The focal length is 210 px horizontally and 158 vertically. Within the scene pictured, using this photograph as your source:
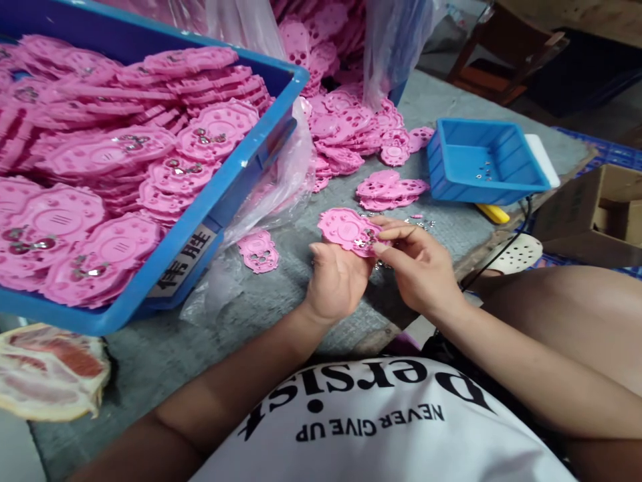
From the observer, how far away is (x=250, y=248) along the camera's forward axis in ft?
1.078

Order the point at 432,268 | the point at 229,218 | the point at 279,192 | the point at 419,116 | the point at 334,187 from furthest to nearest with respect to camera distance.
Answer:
the point at 419,116, the point at 334,187, the point at 279,192, the point at 229,218, the point at 432,268

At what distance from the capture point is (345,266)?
22.0 cm

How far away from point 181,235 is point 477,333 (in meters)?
0.290

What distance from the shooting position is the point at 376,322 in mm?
284

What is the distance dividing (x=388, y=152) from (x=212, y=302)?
1.396 ft

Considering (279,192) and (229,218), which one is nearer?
(229,218)

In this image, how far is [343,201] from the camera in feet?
1.181

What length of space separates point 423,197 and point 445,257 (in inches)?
7.92

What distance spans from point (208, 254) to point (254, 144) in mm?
173

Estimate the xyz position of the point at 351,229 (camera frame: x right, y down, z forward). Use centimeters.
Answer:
(3.4, -1.6, 23.5)

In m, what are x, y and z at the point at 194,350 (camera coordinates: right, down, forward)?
(-0.167, 0.191, 0.281)

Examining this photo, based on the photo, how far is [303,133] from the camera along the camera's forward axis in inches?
13.50

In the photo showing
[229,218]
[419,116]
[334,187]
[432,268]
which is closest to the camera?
[432,268]

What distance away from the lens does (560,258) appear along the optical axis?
1.945 ft

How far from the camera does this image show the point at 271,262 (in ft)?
1.040

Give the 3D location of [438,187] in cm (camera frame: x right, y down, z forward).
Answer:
(17.6, -10.5, 31.3)

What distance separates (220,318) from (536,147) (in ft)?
2.067

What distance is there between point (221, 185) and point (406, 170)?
0.324 metres

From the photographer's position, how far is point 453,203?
352mm

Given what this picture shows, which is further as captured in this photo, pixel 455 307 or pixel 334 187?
pixel 334 187

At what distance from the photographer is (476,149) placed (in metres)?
0.383

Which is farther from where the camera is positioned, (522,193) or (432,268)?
(522,193)
